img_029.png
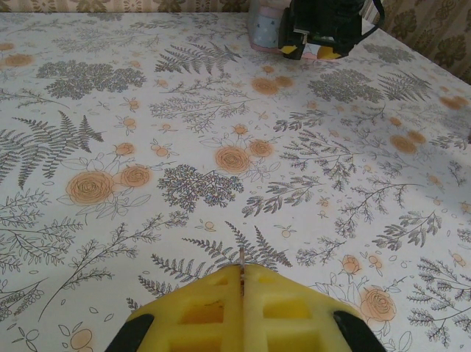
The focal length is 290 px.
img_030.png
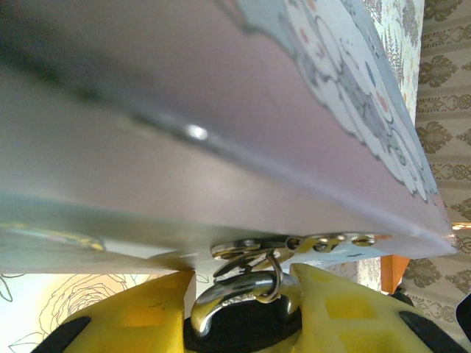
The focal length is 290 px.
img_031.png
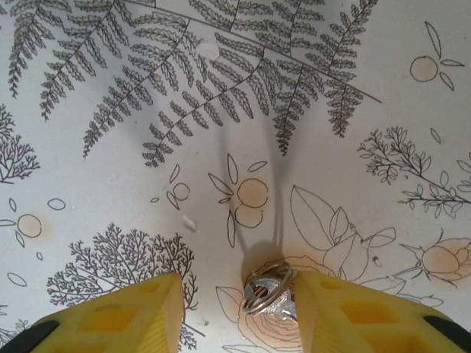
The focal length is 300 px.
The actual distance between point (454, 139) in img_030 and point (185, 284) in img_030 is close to sixty-seven centimetres.
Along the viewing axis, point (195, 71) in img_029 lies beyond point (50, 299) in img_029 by twenty-three centimetres.
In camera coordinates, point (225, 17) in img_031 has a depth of nine centimetres.
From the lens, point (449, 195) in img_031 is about ten centimetres away.
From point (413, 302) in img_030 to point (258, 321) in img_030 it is sixty-seven centimetres.
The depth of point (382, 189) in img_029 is thirty-four centimetres.
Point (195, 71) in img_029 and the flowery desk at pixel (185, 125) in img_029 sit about thirteen centimetres from each other.
